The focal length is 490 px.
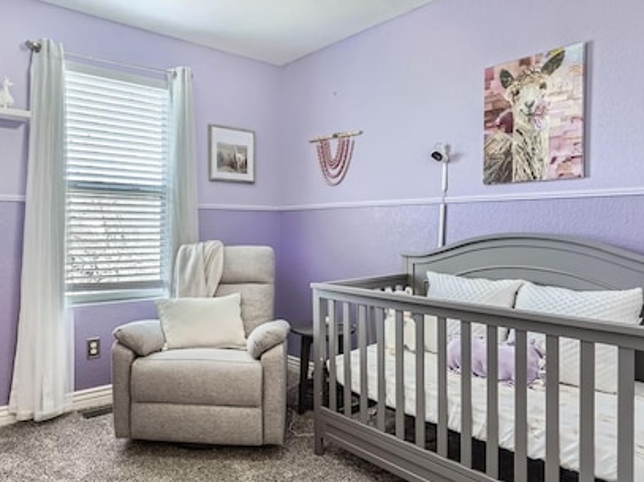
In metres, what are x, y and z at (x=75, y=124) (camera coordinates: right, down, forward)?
(-1.52, -0.72, 2.82)

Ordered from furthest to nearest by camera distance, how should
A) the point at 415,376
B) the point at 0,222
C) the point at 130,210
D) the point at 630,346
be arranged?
the point at 130,210
the point at 0,222
the point at 415,376
the point at 630,346

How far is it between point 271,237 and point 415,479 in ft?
7.48

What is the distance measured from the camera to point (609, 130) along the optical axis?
7.60ft

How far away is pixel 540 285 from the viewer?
7.90ft

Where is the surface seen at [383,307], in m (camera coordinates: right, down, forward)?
(0.26, 0.29, 2.15)

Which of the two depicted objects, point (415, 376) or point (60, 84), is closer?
point (415, 376)

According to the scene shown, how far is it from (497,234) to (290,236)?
1.72 metres

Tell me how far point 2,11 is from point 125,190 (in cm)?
120

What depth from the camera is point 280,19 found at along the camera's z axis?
3051 millimetres

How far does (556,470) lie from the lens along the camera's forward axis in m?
1.65

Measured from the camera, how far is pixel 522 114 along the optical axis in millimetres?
2560

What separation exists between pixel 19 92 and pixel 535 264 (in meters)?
2.89

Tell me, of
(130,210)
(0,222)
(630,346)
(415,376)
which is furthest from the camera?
(130,210)

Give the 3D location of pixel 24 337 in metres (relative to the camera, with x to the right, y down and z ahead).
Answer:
(-1.67, 0.54, 2.57)

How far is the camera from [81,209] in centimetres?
285

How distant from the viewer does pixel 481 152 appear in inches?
108

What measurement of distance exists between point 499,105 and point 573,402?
150cm

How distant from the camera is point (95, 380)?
9.62 ft

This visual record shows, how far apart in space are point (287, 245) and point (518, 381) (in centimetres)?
241

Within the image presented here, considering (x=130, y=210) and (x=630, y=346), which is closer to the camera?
(x=630, y=346)

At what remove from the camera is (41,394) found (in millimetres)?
2610

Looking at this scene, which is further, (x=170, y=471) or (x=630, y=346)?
(x=170, y=471)
